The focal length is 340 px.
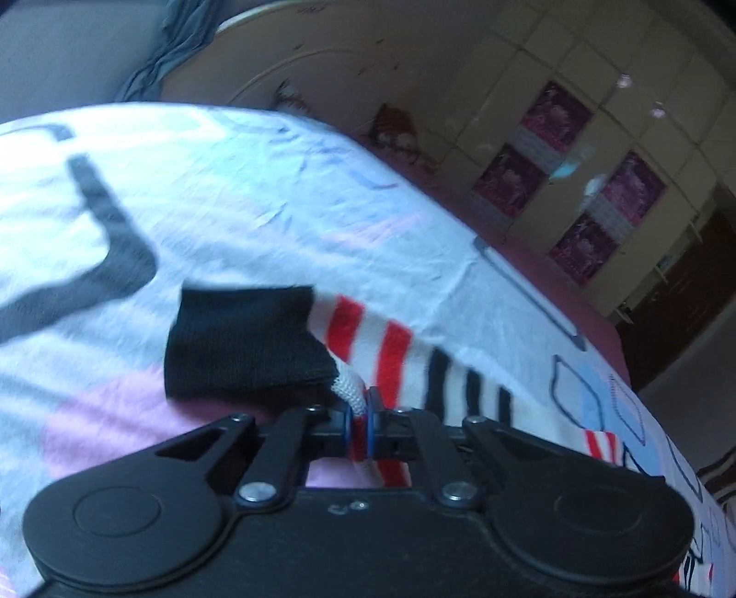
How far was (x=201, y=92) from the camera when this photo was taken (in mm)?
705

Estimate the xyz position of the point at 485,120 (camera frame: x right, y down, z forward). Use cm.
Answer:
(88.6, -139.1, 207.4)

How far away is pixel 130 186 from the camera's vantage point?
177 millimetres

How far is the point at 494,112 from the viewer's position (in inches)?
79.45

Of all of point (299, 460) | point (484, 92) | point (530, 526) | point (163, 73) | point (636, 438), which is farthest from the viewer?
point (484, 92)

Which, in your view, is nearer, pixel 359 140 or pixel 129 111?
pixel 129 111

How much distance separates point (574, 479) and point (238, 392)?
0.385 feet

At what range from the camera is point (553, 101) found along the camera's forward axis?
1.792 meters

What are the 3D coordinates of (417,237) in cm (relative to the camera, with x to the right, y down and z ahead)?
(5.8, -7.9, 35.1)

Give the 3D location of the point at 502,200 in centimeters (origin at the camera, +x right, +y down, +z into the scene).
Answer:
(102.9, -82.8, 227.6)

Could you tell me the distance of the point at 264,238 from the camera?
0.210 metres

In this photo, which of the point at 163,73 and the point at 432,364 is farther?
the point at 163,73

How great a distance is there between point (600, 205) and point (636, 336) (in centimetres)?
148.0

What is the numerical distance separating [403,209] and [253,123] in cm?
21.2

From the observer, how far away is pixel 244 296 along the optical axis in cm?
16.2

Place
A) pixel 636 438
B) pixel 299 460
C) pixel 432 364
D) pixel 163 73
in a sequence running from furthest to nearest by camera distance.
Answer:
pixel 163 73
pixel 636 438
pixel 432 364
pixel 299 460

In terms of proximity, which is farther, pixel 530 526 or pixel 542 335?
pixel 542 335

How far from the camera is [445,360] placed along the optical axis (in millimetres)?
227

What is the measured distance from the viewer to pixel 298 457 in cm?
7.5

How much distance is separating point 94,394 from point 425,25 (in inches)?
75.22

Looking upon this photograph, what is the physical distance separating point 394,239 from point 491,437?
0.833 feet

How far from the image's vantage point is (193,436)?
77mm

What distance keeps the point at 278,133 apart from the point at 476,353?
0.335 m
